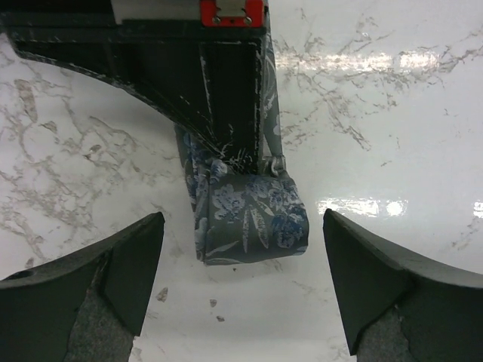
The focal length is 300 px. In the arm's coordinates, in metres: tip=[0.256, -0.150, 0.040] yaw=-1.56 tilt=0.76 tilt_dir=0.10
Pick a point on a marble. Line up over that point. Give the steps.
Marble: at (381, 77)
Going straight down, the gripper lands at: (242, 219)
Error right in the image: about 0.078 m
Error up in the image: about 0.076 m
Image right, in the arm's axes = (cos(yaw), sin(yaw)) = (cos(-1.56), sin(-1.56)) = (0.011, -1.000)
Image up, in the arm's axes = (-sin(yaw), cos(yaw)) = (1.000, 0.011)
Move = error right * image right + error up * image up = 0.078 * (0.011, -1.000) + 0.076 * (1.000, 0.011) = (0.077, -0.077) m
New position = tip + move = (0.256, -0.150) + (0.077, -0.077) = (0.333, -0.227) m
Distance to move = sqrt(0.077^2 + (-0.077)^2) = 0.109 m
Lined up before moving (within 0.02 m)? 0.109 >= 0.02, so no
